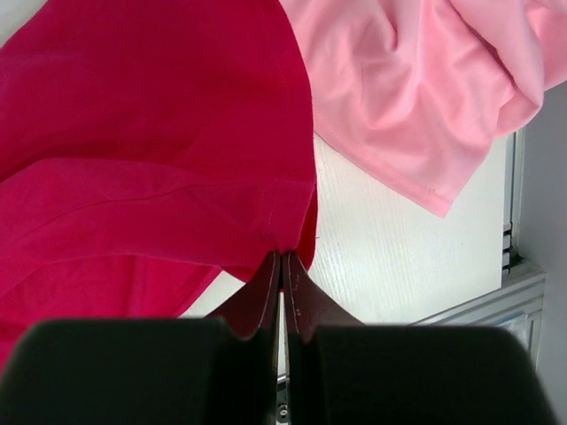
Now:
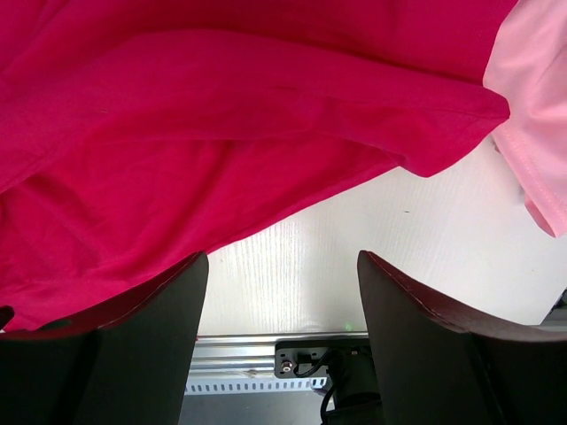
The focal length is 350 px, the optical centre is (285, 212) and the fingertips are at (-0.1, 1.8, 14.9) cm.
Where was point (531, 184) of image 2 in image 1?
[396, 183]
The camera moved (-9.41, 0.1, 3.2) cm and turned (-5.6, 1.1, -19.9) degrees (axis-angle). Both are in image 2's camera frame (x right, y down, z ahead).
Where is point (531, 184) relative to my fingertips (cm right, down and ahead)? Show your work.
Same point in image 1: (396, 183)
Lens distortion: small
Without the rotation = (396, 183) rotated by (5.6, -1.1, 19.9) degrees = (399, 188)
Parallax in x = 399 - 531 = -132 px
Pixels from centre = 399 - 285 = 114 px
Depth = (focal length · move right - pixels from centre · move ahead) / parallax = (350 · (-9.41) - 114 · 3.2) / (-132) = (-3293.5 - 364.8) / (-132) = -3658.3 / (-132) = 27.7 cm
Right of the camera ≈ 19.6 cm
Down from the camera ≈ -2.1 cm
From the fingertips = (right, down, depth) - fingertips = (19.6, -2.1, 27.7) - (-0.1, 1.8, 14.9) = (19.7, -3.9, 12.8) cm
Between the fingers? no
